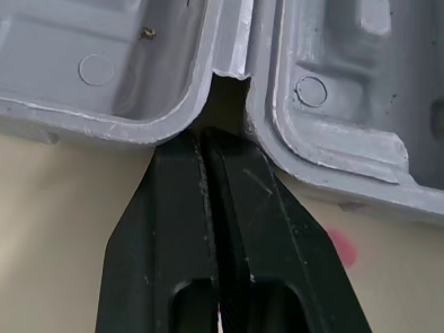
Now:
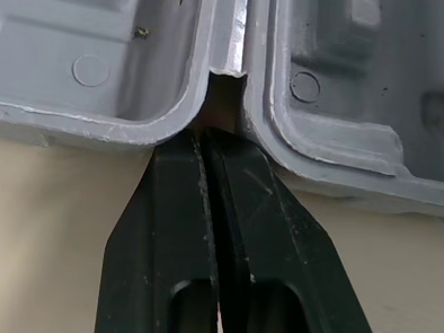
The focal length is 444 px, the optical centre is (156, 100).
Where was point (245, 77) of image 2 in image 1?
moved
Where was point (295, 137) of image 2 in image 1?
moved
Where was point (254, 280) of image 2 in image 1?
on the gripper
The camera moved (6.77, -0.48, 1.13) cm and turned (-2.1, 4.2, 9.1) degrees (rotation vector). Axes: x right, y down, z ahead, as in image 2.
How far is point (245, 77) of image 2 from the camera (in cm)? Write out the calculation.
Same point in image 1: it moved, so can't triangulate
Estimated depth ≈ 8.4 cm
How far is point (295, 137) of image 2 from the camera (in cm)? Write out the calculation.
Same point in image 1: it moved, so can't triangulate
Estimated depth ≈ 7.8 cm
